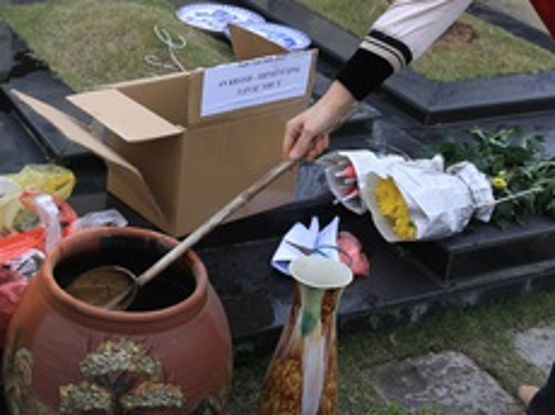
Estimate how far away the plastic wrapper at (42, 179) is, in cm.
356.8
